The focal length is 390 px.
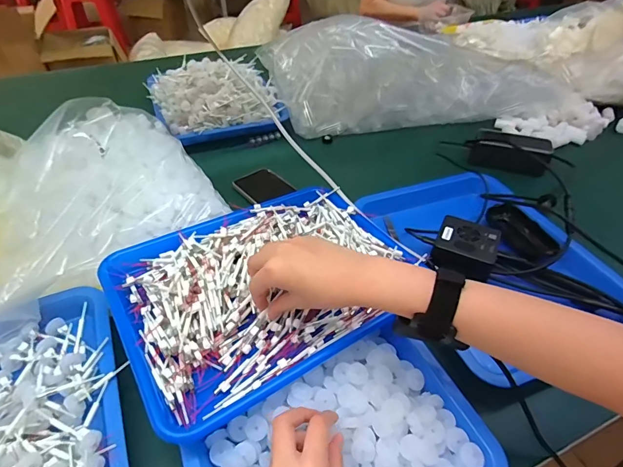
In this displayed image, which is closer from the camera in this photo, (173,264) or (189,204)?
(173,264)

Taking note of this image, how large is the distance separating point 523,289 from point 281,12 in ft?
8.587

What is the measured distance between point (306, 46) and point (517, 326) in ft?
2.432

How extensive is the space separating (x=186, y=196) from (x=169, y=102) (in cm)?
36.3

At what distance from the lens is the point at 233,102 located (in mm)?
780

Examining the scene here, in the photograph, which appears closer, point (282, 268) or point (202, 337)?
point (282, 268)

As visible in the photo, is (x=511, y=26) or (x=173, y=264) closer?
(x=173, y=264)

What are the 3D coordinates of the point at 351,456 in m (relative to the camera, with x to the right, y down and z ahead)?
(0.036, 0.202, 0.348)

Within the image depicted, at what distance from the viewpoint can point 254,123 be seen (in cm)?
78.2

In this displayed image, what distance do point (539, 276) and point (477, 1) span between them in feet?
7.877

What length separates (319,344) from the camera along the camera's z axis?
16.06 inches

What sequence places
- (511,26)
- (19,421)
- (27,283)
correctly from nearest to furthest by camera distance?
(19,421) < (27,283) < (511,26)

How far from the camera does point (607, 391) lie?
0.287 metres

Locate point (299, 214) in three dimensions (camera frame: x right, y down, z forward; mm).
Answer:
(-17, -27, 546)

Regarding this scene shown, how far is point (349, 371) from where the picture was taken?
1.274 ft

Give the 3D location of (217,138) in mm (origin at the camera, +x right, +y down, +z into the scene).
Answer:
(-184, -186, 760)

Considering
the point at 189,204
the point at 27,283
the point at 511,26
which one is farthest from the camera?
the point at 511,26

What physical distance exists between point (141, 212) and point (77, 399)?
0.231 meters

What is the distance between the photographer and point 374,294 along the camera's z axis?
331 mm

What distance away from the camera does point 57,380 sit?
1.302 feet

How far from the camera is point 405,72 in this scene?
78.9cm

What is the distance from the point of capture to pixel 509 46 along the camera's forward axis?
115.8cm

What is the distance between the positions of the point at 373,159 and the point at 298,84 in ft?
0.705
